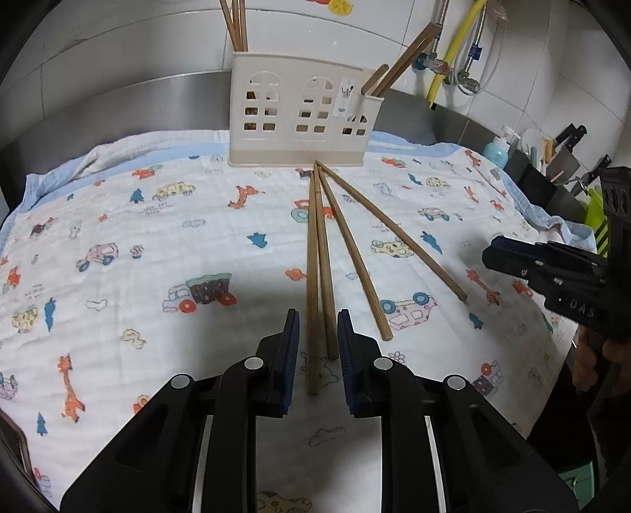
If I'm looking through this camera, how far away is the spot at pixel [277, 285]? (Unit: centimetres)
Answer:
17 centimetres
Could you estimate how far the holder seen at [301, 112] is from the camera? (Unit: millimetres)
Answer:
247 millimetres
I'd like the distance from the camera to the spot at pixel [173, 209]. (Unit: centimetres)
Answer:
20 centimetres
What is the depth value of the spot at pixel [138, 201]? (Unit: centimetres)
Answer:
20 centimetres
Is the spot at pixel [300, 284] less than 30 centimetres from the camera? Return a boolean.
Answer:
true
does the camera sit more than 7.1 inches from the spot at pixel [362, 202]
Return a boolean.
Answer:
true
